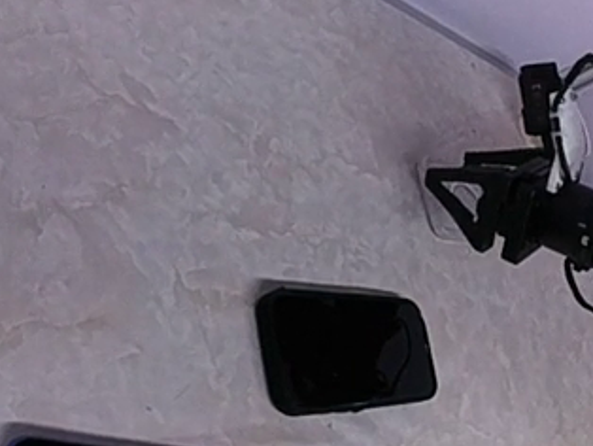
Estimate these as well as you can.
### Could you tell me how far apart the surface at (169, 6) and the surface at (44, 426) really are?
28.2 cm.

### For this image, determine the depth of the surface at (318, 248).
44.9 cm.

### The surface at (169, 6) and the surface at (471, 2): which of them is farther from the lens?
The surface at (471, 2).

